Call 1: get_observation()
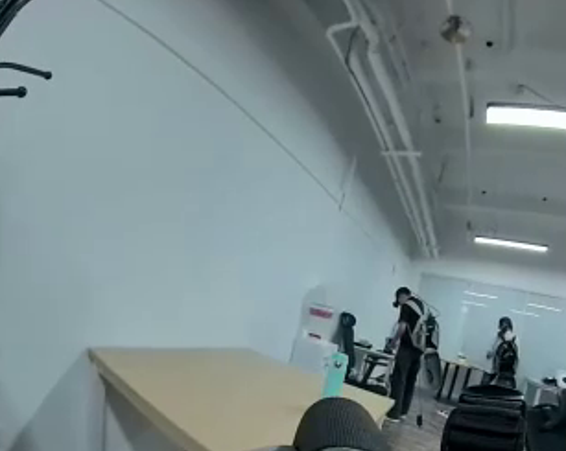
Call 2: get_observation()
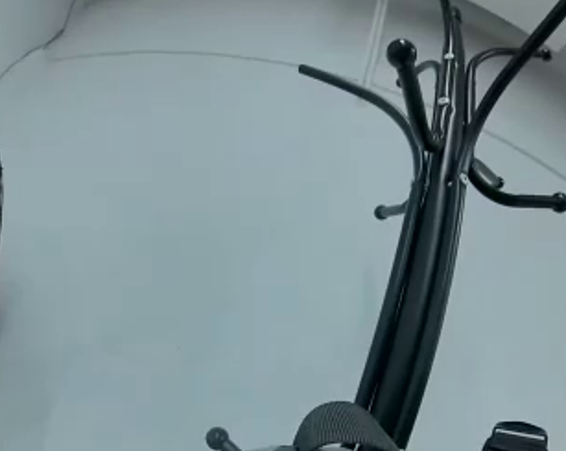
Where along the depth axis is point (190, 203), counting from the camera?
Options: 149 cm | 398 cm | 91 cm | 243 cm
91 cm
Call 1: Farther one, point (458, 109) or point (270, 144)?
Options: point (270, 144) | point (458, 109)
point (458, 109)
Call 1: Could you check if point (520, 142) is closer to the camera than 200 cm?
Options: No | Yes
No
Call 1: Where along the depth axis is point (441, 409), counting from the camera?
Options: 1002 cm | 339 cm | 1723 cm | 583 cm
339 cm
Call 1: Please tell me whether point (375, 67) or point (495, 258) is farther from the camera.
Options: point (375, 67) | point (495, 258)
point (495, 258)
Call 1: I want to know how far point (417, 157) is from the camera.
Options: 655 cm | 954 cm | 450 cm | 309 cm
309 cm
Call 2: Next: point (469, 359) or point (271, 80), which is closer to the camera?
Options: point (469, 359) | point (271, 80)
point (469, 359)
